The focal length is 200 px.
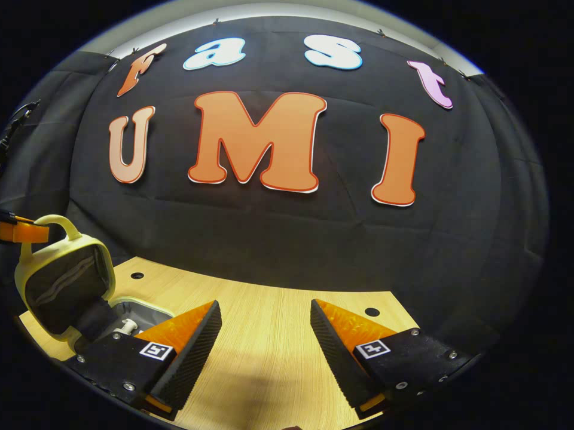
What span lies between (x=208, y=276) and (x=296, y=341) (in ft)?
1.23

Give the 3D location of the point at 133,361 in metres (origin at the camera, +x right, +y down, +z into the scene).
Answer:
(-0.063, 0.070, 0.039)

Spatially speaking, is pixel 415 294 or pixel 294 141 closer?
pixel 294 141

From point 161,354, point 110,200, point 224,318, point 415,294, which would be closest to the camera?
point 161,354

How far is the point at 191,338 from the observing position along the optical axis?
0.08m

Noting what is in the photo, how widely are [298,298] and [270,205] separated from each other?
0.31m

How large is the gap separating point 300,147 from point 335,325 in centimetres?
41.4

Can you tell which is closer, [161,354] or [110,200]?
[161,354]

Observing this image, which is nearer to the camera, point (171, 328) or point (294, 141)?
point (171, 328)

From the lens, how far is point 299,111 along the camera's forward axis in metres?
0.40

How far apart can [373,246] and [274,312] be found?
0.34m

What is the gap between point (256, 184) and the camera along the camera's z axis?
1.544 feet

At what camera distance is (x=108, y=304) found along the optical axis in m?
0.24

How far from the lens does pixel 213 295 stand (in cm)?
48.3

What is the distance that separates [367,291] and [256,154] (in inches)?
23.23

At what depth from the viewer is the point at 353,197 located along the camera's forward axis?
47.2cm

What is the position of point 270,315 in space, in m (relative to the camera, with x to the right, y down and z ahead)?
(-0.034, 0.286, 0.435)

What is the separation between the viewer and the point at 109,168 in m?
0.45

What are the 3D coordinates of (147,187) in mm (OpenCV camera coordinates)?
(-414, -110, 485)

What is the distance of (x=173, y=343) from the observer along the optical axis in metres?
0.07

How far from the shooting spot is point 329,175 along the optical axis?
0.46m

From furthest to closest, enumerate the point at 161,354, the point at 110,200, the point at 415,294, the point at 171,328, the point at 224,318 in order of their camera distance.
the point at 415,294, the point at 110,200, the point at 224,318, the point at 171,328, the point at 161,354

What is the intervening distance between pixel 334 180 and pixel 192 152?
36.3 centimetres
